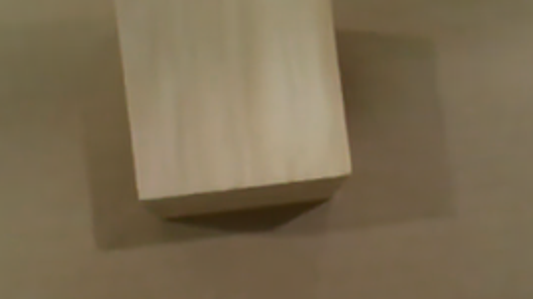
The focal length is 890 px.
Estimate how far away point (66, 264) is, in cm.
30.1
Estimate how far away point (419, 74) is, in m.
0.308
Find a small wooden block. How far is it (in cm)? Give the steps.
Position in the image: (228, 40)
Edges: (129, 102), (339, 77)
Size in pixels = sqrt((339 - 129)^2 + (102 - 77)^2) = 211 px
True size: about 5.8 cm
Depth = focal length * true size / size in pixels = 890 * 5.8 / 211 = 24.5 cm
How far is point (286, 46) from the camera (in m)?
0.246
